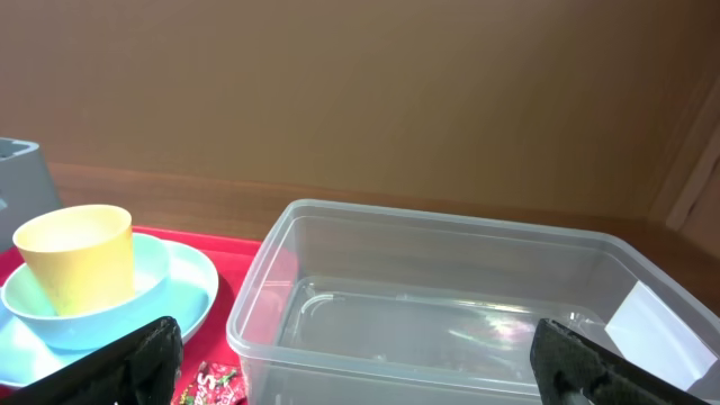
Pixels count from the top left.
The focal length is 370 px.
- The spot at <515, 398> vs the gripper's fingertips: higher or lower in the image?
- The spot at <515, 398> is lower in the image.
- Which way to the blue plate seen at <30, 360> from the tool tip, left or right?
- Left, no doubt.
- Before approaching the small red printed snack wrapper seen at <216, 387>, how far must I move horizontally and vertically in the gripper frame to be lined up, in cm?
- Go 10.2 cm to the left and 16.1 cm down.
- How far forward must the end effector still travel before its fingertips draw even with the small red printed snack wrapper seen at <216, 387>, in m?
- Approximately 0.110 m.
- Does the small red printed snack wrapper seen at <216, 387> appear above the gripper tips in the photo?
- No.
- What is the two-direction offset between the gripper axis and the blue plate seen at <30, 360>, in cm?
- To line the gripper up with the blue plate seen at <30, 360> in its own frame, it should move 25.0 cm to the left and 15.5 cm down.
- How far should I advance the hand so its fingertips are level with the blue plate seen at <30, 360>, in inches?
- Estimated 5.1 in.
